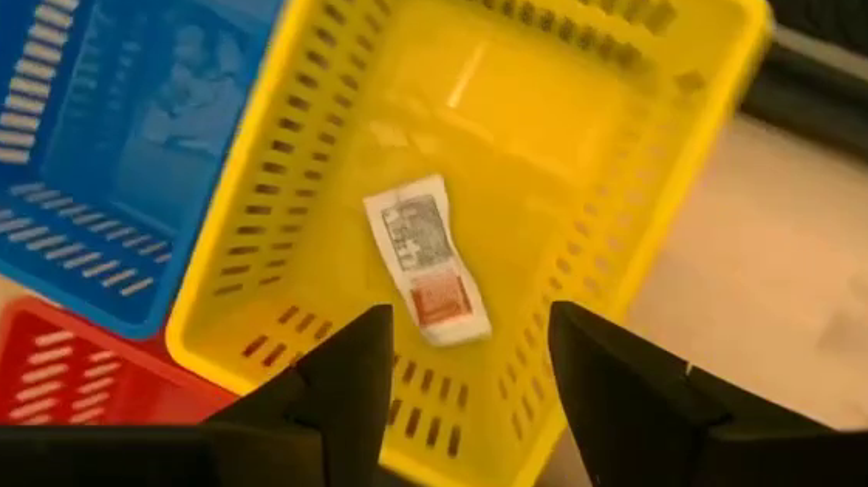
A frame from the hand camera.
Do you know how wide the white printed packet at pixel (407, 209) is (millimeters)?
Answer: Close to 26 mm.
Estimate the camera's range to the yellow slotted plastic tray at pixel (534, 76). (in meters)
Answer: It's roughly 0.176 m from the lens.
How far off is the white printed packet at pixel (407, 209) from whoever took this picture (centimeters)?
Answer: Maybe 17.7 cm.
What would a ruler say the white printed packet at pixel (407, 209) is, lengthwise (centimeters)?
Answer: 6.0 cm end to end.
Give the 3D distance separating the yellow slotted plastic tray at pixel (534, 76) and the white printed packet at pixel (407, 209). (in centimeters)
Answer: Around 6.5 cm.
